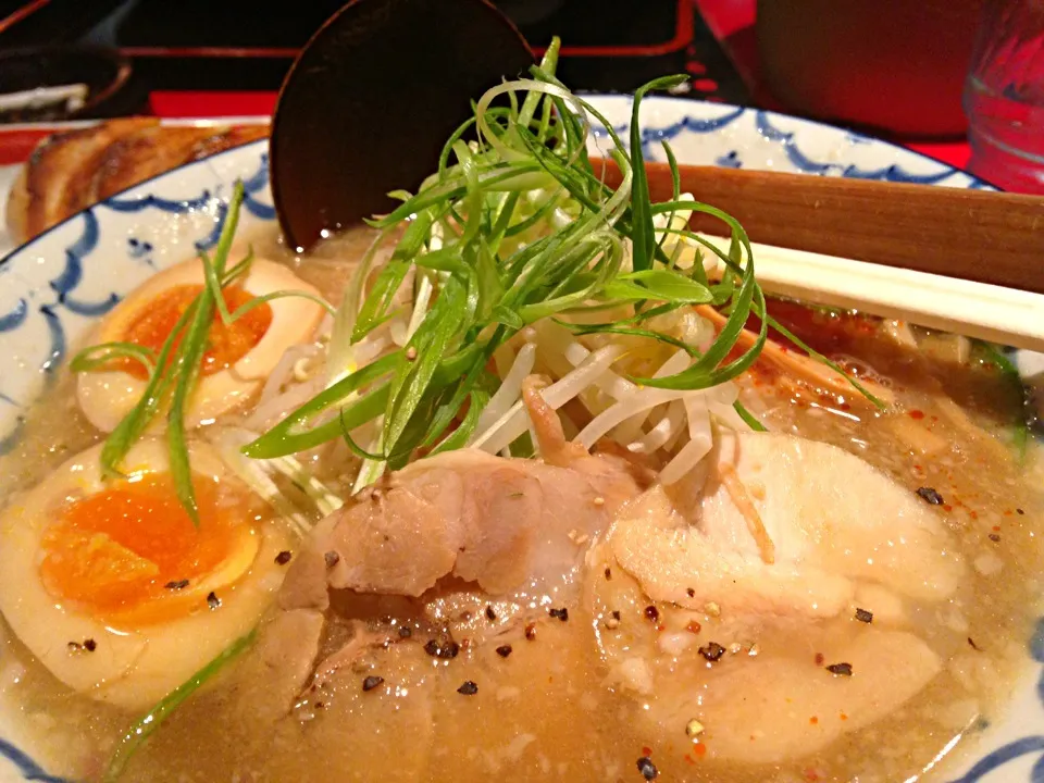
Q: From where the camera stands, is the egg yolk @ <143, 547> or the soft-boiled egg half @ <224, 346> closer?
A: It's the egg yolk.
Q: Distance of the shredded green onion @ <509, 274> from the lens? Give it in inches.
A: Close to 6.7 in.
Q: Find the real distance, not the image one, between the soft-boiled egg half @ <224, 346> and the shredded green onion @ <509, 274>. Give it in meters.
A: The distance is about 0.068 m.
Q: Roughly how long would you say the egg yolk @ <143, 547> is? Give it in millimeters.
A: I'd guess 36 mm.
